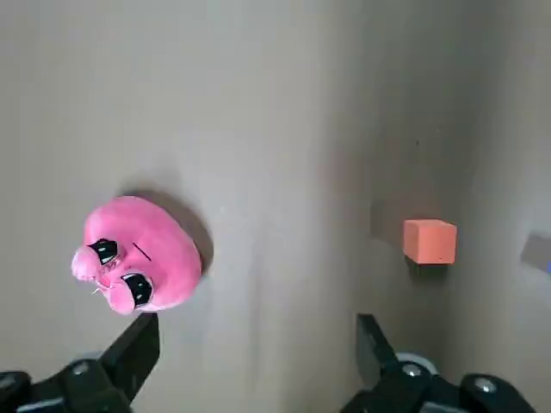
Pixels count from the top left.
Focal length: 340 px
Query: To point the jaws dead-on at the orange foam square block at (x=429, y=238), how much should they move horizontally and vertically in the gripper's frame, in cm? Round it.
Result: 24 right, 4 down
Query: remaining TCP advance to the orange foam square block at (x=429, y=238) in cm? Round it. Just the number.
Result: 37
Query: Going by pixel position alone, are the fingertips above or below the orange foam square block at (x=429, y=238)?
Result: below
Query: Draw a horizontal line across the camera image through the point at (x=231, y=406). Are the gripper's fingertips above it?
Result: yes
